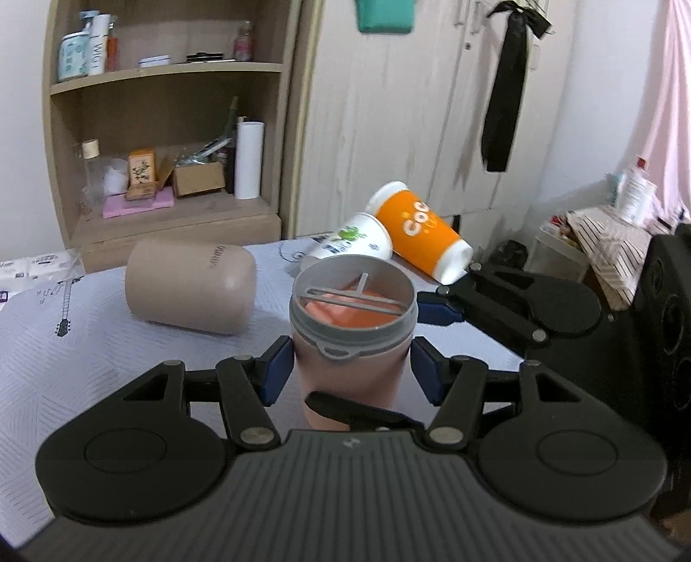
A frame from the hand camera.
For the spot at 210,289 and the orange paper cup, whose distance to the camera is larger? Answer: The orange paper cup
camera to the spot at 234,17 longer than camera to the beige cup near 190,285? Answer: Yes
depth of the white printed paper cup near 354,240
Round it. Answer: 32 cm
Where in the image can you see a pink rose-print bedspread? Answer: No pink rose-print bedspread in view
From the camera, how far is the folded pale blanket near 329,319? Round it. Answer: No folded pale blanket visible
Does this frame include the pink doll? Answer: No
